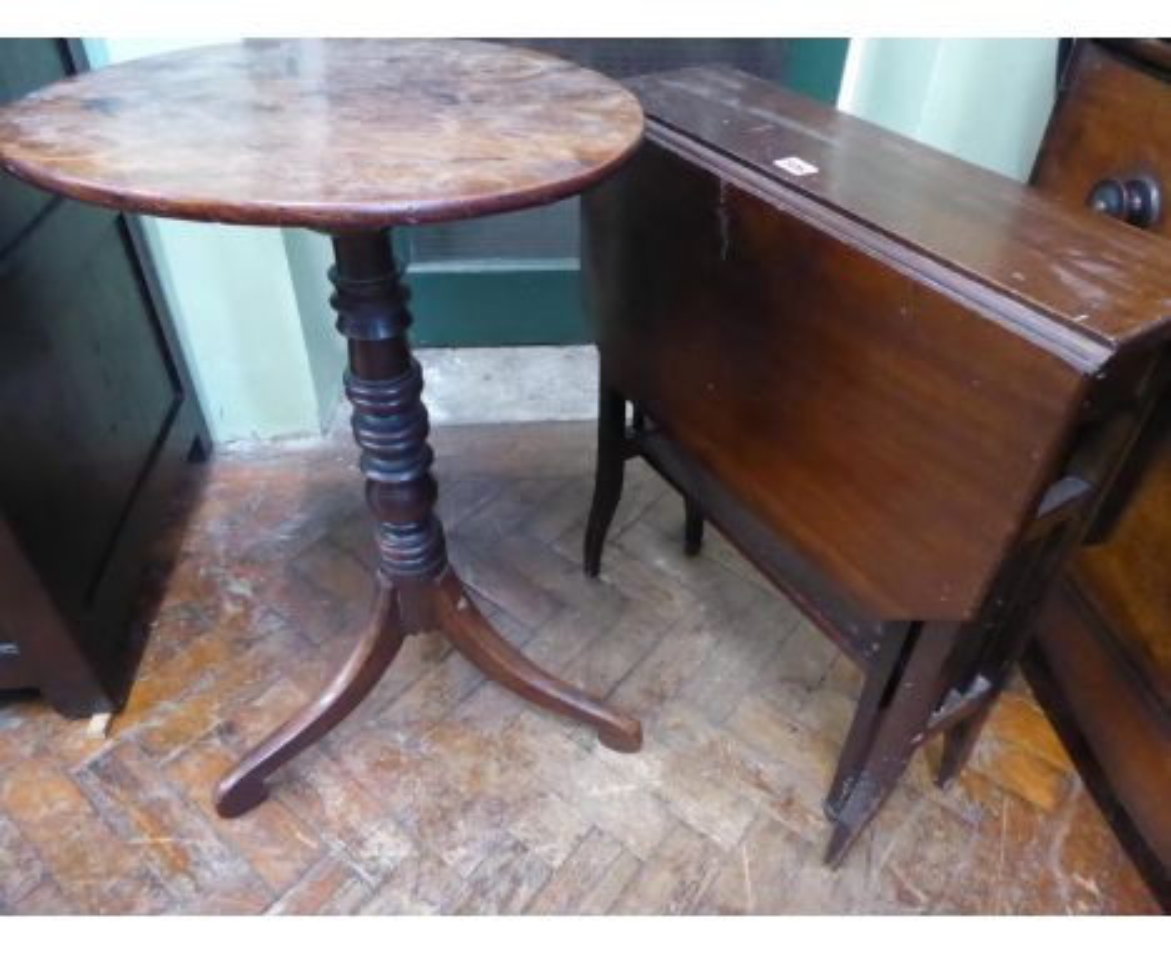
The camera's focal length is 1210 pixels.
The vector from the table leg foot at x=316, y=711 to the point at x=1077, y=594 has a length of 2.6 ft.
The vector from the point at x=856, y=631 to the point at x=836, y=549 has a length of 0.4 ft.
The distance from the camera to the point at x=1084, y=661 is 4.1 ft.
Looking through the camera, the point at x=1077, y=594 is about 4.1 ft away.
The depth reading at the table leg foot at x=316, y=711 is 4.0 ft.
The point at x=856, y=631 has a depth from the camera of 3.6 ft.
